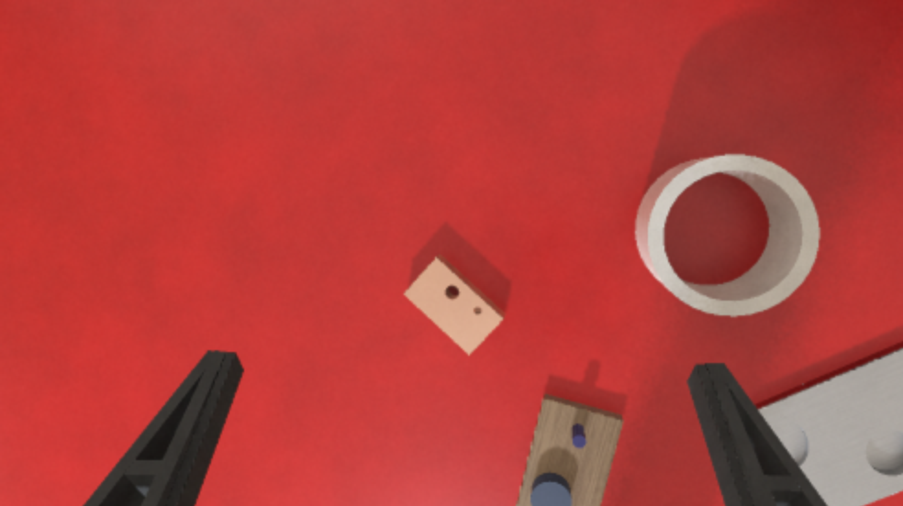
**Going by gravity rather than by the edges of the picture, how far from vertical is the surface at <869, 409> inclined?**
90 degrees

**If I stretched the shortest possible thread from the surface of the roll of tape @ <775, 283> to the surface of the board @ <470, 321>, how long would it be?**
10.1 cm

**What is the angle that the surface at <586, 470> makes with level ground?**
0 degrees

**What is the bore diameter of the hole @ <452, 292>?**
1.0 cm

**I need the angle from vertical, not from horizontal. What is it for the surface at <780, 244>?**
0 degrees

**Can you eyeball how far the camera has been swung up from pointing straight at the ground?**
13 degrees

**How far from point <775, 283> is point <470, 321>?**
18.9 cm

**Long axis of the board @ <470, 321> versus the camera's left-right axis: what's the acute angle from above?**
42 degrees

